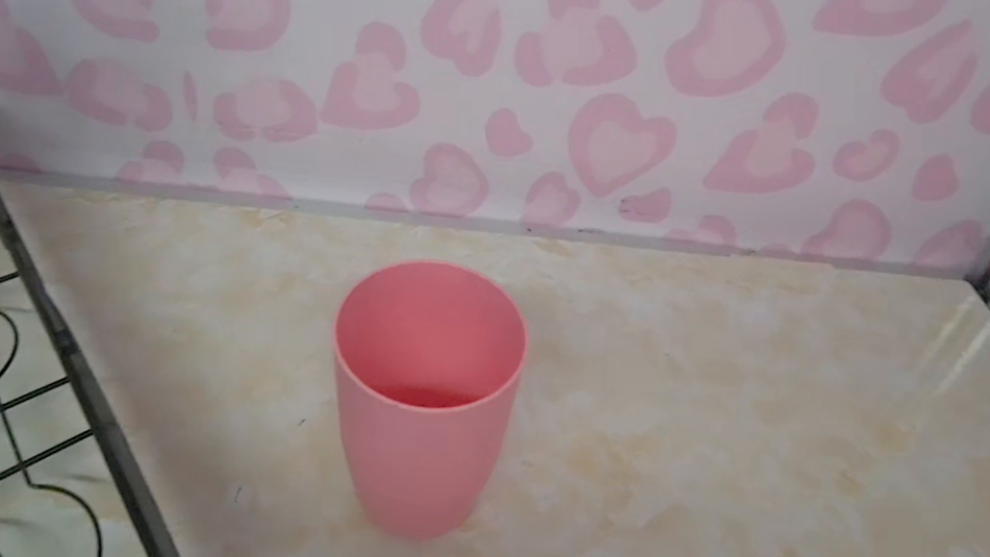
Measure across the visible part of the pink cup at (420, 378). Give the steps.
Actual size ≈ 11.5 cm
Opposite edges: (380, 527), (451, 265)
Size in the image = sqrt((451 - 380)^2 + (527 - 265)^2) = 271 px
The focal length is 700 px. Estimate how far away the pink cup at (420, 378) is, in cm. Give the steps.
Distance from the camera = focal length * actual size / size in the image = 700 * 11.5 / 271 = 29.7 cm
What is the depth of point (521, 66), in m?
0.47
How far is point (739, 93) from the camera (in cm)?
46.4
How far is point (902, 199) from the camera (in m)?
0.50
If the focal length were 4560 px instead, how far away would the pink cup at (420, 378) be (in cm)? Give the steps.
Distance from the camera = focal length * actual size / size in the image = 4560 * 11.5 / 271 = 193.5 cm
